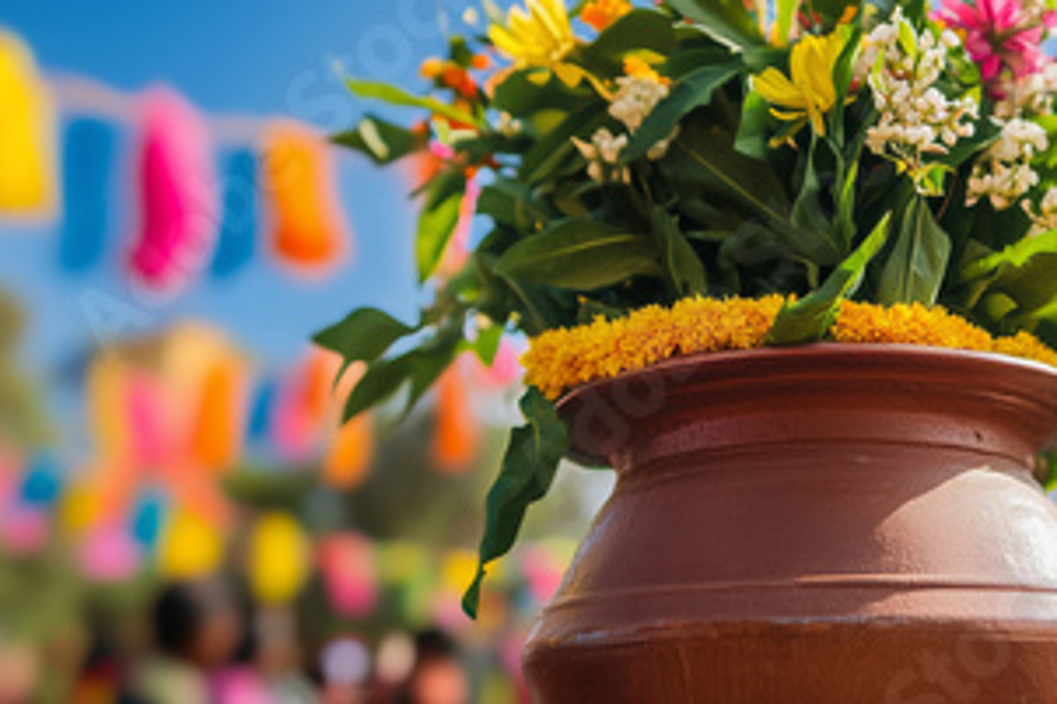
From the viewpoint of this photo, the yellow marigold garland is 89.0 cm away.
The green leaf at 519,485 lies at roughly 94.1 cm from the camera.
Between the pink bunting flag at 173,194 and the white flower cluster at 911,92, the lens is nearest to the white flower cluster.
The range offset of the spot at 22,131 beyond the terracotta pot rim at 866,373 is 114.8 cm.
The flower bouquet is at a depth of 95.0 cm.
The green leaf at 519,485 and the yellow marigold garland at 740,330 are 13.8 cm apart.
